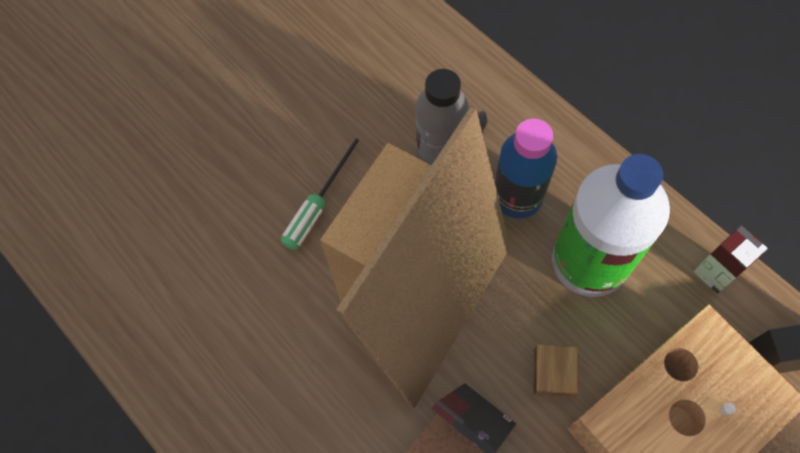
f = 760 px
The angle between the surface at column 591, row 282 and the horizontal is 90 deg.
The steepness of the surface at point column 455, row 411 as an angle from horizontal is 65 deg.
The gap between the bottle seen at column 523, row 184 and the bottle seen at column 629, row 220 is 31 millimetres.
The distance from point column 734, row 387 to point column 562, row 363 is 132 millimetres.
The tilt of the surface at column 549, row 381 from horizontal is 0 deg.
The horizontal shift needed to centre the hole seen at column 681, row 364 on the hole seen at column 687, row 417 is 41 millimetres.
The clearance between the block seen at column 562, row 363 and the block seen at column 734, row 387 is 14 millimetres.
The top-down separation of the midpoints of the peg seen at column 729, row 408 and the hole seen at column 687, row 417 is 30 millimetres.
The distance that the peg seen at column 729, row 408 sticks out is 10 millimetres.
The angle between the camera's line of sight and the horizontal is 67 deg.
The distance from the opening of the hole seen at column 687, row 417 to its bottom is 31 millimetres.
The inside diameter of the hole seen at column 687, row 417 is 28 millimetres.
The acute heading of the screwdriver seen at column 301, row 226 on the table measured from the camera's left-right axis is 61 deg.
